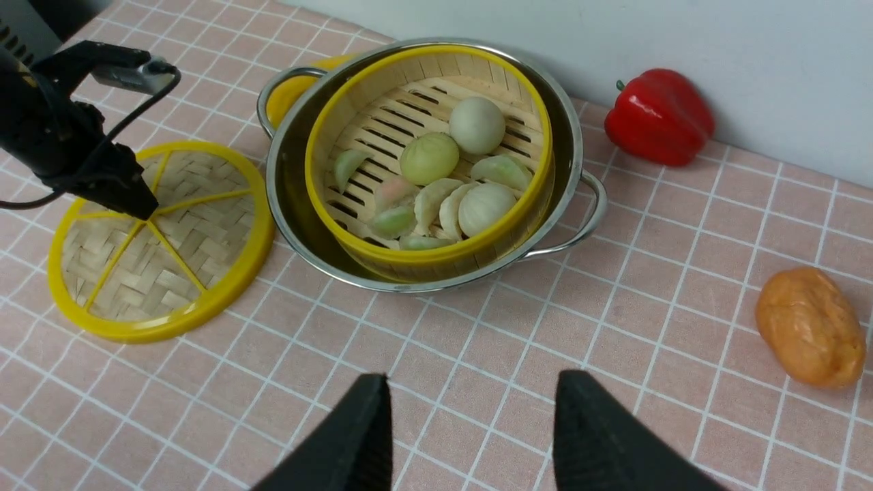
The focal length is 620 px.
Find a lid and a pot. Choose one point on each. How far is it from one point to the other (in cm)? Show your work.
Lid: at (146, 277), depth ~ 57.2 cm
Pot: at (314, 243), depth ~ 53.2 cm
Offset across the image ~ 16.5 cm
Depth offset = 57.2 - 53.2 = 4.0 cm
Distance = sqrt(offset across the image**2 + depth offset**2) = sqrt(16.5**2 + 4.0**2) = 17.0 cm
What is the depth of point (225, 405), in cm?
52.5
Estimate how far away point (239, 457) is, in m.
0.50
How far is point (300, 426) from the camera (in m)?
0.51
